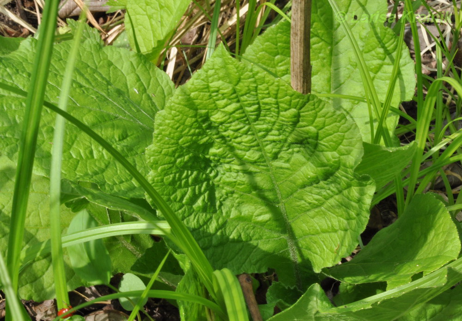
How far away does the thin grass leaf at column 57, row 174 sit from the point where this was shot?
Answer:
approximately 45.0 cm
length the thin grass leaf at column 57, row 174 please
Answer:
approximately 20.0 cm
